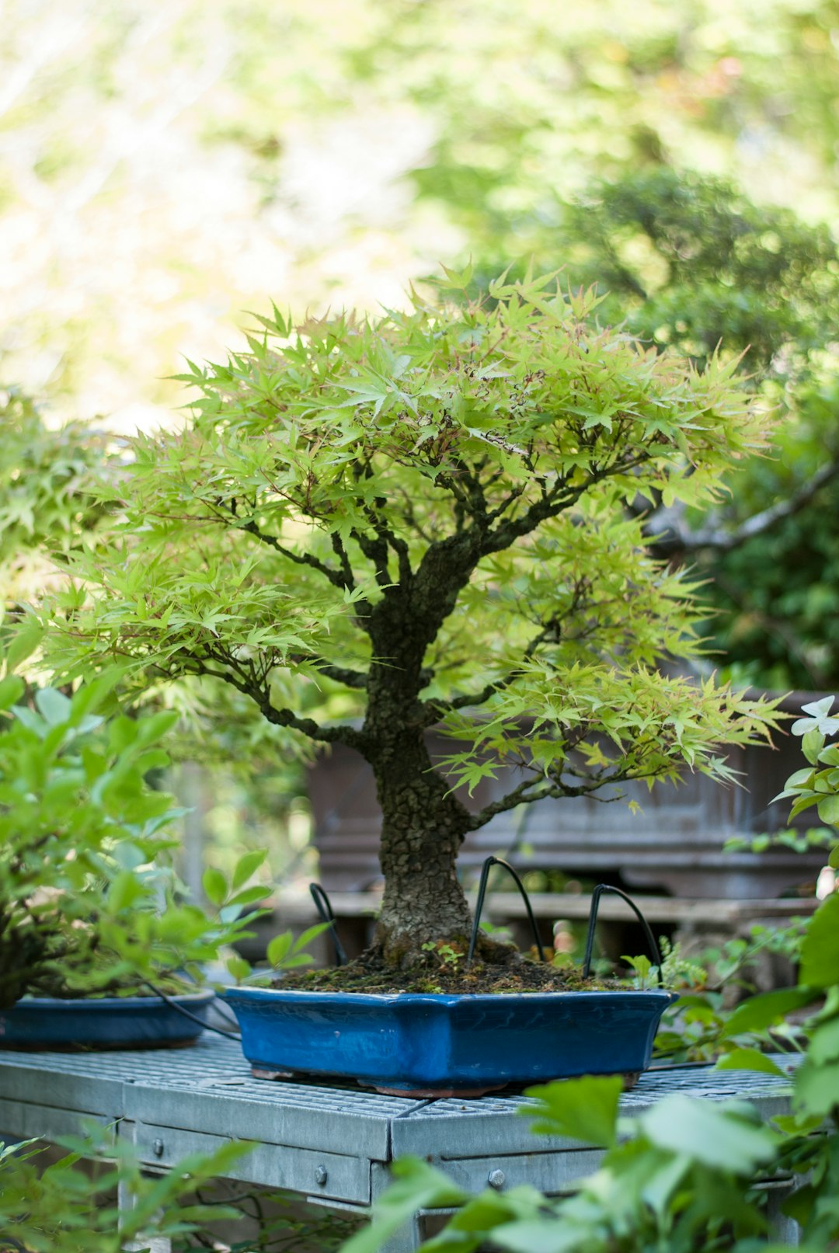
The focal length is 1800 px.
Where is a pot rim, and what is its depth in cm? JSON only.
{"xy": [438, 995], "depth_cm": 158.8}
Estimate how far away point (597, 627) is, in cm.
186.4
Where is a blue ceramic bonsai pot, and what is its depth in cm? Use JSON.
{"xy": [445, 1036], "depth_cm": 158.9}
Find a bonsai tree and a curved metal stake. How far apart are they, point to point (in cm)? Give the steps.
Bonsai tree: at (433, 563), depth: about 177.4 cm
Curved metal stake: at (480, 905), depth: about 172.3 cm
Gap in the image plane: about 33.2 cm
Depth gap = 177.4 - 172.3 = 5.1 cm
Straight-line distance = sqrt(gap in the image plane^2 + depth gap^2) = sqrt(33.2^2 + 5.1^2) = 33.6 cm
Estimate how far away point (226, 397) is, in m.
1.700
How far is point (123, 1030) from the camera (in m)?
2.043
